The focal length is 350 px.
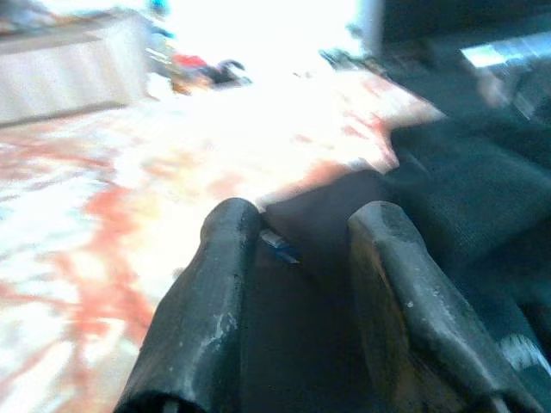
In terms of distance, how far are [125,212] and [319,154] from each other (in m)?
0.246

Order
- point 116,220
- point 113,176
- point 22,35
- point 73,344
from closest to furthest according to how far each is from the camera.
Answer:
point 73,344, point 116,220, point 113,176, point 22,35

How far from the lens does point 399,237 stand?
7.4 centimetres

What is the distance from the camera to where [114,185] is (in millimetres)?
443

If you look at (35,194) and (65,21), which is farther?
(65,21)

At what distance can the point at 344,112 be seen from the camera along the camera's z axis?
0.586 metres

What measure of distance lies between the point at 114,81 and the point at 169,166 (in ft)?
1.727

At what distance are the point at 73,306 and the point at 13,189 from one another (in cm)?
28.8

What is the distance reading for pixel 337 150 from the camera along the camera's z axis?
464 millimetres

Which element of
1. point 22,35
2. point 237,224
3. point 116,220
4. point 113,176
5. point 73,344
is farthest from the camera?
point 22,35

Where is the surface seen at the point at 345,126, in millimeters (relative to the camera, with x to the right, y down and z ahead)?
(102, -121, 533)

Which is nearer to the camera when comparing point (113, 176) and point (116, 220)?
point (116, 220)

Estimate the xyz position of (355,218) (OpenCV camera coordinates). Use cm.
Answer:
(2.0, 0.3, 9.2)

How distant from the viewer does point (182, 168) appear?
1.523ft

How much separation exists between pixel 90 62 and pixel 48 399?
0.841 m

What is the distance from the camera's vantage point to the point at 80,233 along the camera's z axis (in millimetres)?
357

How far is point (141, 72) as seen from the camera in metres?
0.957

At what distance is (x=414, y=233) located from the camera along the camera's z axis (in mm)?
77

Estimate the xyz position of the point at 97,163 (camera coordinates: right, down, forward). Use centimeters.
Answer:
(-26.2, -6.0, 50.6)

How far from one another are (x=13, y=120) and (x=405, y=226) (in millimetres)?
1073

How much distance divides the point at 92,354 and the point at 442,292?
24.9 cm

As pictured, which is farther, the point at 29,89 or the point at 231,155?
the point at 29,89

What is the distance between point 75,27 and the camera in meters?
0.815
